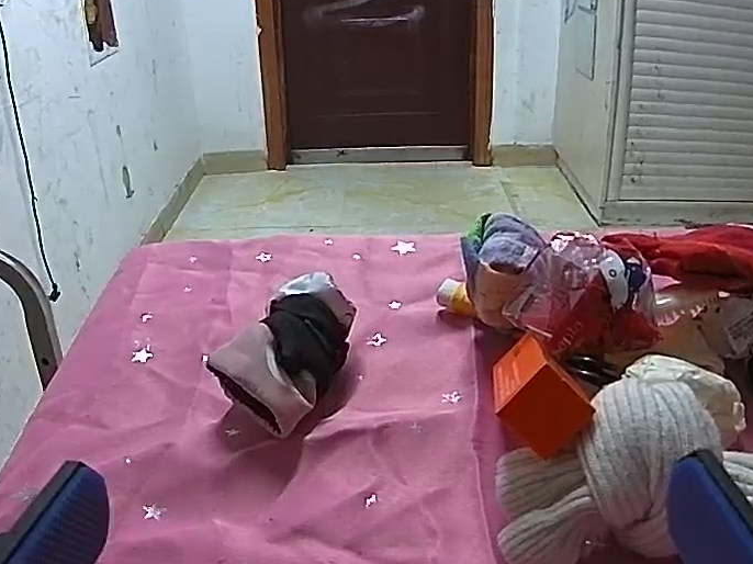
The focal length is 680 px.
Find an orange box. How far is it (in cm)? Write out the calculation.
Location: (539, 399)
Endpoints: (505, 429), (567, 371)
Apparent size = sqrt((567 - 505)^2 + (429 - 371)^2) = 85 px
Real size: about 2.7 cm
Depth = focal length * real size / apparent size = 680 * 2.7 / 85 = 21.6 cm
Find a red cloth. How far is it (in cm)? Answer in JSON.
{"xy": [708, 257], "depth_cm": 27.0}
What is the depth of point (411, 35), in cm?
249.2
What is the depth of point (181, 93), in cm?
239.8
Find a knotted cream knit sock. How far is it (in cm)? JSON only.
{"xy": [642, 471], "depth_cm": 19.3}
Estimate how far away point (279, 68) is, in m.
2.504
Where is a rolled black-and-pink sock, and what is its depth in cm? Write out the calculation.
Location: (287, 368)
Endpoints: (262, 318), (330, 391)
Apparent size = sqrt((330 - 262)^2 + (391 - 318)^2) = 100 px
Real size: about 4.3 cm
Depth = focal length * real size / apparent size = 680 * 4.3 / 100 = 29.2 cm
